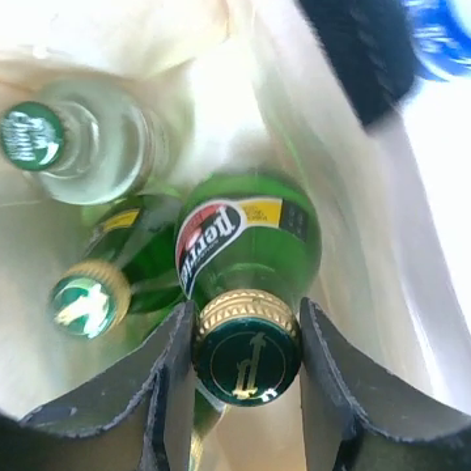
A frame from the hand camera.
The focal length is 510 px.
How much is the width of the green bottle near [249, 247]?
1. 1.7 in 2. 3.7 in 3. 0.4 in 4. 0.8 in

1

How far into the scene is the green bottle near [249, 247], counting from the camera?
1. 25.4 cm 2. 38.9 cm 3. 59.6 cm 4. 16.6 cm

4

